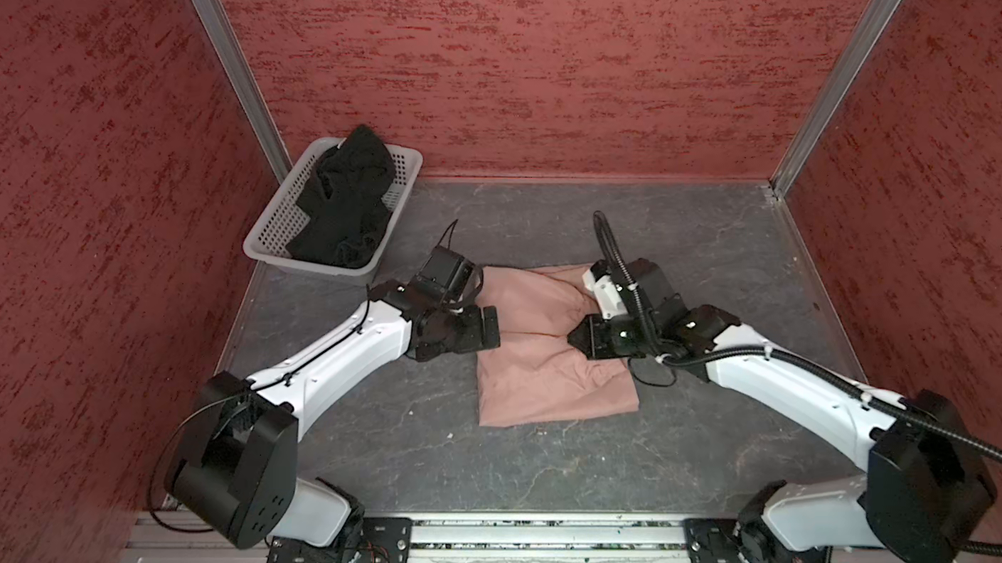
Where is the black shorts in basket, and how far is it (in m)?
(357, 171), 1.130 m
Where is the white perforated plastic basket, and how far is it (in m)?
(405, 161), 1.167 m
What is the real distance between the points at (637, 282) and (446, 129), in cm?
65.6
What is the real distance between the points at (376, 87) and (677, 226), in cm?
71.8
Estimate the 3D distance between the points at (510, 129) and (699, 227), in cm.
47.8
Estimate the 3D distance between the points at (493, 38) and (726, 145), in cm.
59.4
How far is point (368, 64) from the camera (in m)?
1.032
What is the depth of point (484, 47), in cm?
99.3
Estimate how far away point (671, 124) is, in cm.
113.4
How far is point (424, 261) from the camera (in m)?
1.098
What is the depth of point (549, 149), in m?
1.196
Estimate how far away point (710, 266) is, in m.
1.092
